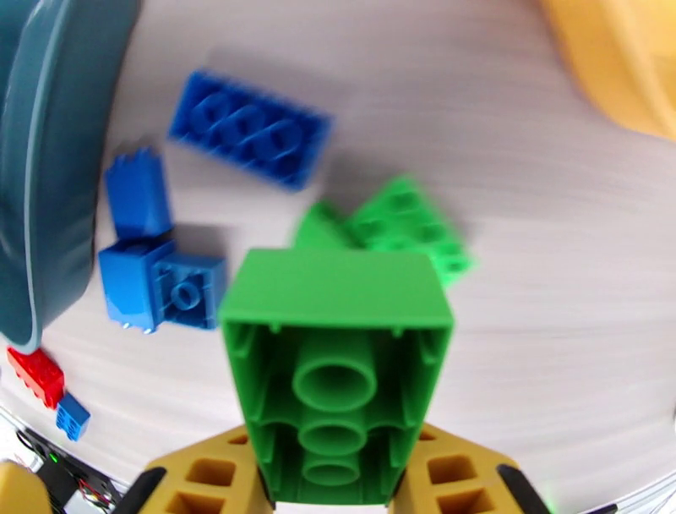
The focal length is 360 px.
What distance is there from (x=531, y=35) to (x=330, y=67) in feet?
0.310

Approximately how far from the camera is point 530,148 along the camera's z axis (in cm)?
13.3

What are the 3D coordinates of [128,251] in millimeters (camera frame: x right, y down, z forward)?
(-98, -5, 147)

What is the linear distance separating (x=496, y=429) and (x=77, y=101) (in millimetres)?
285

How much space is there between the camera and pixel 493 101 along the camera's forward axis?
12.9 cm

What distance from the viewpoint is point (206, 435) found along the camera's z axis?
0.710 feet

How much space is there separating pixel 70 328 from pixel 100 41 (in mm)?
205

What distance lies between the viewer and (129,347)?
0.201m

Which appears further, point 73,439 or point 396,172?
point 73,439

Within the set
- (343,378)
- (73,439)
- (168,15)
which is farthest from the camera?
(73,439)

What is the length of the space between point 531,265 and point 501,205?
33 mm

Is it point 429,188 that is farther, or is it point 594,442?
point 594,442

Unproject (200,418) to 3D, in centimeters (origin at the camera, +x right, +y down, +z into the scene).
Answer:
(-9.2, 10.6, 21.1)

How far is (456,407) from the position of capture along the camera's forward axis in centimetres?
18.0

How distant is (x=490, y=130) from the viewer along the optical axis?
5.25 inches

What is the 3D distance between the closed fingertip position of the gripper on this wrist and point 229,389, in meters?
0.128

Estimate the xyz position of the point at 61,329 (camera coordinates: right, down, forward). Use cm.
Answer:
(-21.8, 5.4, 21.1)

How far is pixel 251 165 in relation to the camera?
0.432ft

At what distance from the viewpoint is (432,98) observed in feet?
0.437

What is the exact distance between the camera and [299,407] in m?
0.063

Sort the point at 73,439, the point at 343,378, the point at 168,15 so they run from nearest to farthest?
the point at 343,378 < the point at 168,15 < the point at 73,439

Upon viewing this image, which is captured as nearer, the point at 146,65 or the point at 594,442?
the point at 146,65

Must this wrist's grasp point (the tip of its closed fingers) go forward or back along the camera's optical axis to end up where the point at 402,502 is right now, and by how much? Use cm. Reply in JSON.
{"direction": "back", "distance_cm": 3.1}

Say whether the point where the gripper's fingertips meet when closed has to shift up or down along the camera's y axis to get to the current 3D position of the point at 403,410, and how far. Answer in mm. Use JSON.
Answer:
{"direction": "up", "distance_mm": 22}

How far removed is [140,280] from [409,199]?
12.2cm

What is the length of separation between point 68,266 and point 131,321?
0.050 meters

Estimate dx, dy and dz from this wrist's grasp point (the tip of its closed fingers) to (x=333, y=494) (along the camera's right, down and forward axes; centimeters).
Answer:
(-0.3, 1.0, -1.4)
